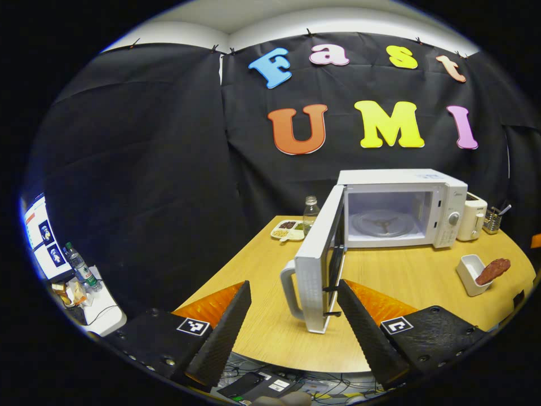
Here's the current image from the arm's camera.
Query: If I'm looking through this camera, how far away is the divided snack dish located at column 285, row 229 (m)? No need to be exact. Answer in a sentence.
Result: The camera sees the divided snack dish located at column 285, row 229 at a depth of 0.69 m.
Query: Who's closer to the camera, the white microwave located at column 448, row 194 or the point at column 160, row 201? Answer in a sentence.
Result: In this photo, of the white microwave located at column 448, row 194 and the point at column 160, row 201, the one closer to the camera is the white microwave located at column 448, row 194.
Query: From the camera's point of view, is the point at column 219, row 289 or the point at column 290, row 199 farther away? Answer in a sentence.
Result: Of the pair the point at column 290, row 199 and the point at column 219, row 289, the one farther out is the point at column 290, row 199.
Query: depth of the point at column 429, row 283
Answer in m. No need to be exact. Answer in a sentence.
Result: The depth of the point at column 429, row 283 is 0.26 m.
